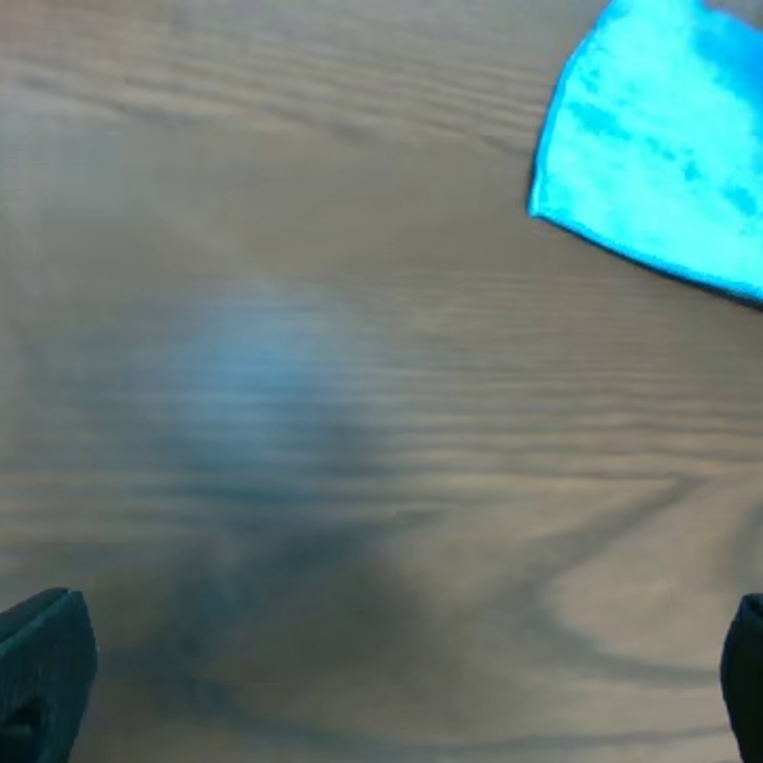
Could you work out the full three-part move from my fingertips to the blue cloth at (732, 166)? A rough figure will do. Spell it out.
Nineteen centimetres right, then one centimetre up, then thirty-four centimetres forward
